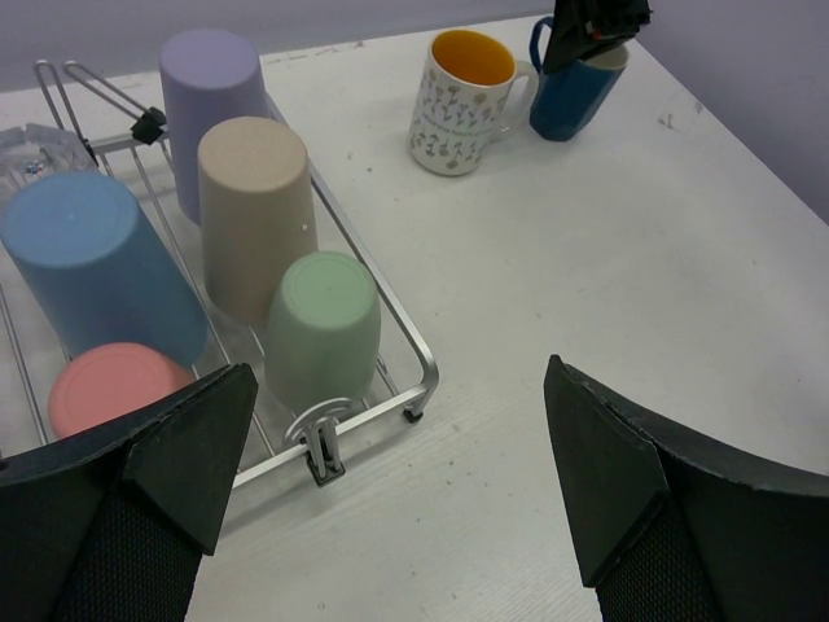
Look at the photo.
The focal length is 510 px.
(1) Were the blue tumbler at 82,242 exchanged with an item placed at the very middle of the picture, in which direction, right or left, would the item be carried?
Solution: left
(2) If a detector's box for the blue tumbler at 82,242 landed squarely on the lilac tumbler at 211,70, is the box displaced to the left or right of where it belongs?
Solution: right
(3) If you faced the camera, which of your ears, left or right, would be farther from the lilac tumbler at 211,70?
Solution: left
